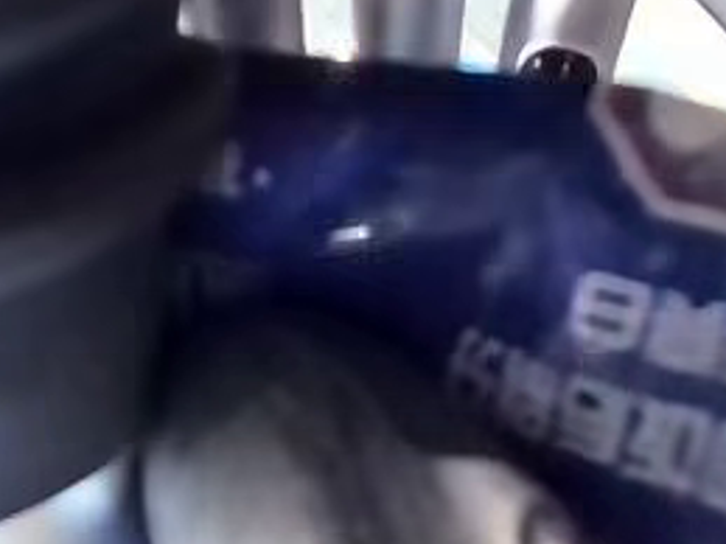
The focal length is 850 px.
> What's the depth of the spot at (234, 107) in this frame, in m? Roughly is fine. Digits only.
0.09
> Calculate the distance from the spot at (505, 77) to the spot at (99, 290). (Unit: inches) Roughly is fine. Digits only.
2
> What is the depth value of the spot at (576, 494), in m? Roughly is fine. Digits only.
0.08
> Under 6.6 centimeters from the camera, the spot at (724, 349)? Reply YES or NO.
NO.
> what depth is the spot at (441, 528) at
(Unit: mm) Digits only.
75
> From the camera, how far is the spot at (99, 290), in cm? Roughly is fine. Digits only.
7
